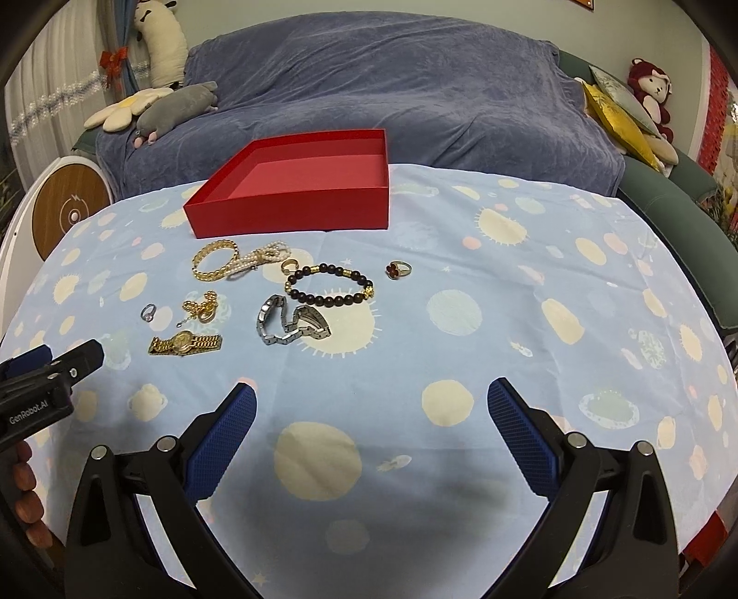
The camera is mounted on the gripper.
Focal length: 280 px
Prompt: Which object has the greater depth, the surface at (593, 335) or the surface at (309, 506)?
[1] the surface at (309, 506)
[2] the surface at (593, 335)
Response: 2

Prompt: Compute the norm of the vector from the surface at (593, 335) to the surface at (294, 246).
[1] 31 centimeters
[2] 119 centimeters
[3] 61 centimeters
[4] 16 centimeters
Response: 1

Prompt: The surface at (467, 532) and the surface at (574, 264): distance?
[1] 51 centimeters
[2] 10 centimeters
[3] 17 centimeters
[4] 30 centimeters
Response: 4

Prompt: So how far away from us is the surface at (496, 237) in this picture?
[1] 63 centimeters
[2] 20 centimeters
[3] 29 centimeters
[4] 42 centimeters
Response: 3

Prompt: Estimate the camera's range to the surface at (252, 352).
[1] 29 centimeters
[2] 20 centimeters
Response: 2

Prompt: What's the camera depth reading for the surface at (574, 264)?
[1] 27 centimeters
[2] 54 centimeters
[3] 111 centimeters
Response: 1

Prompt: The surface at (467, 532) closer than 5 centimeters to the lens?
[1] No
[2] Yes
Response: 1

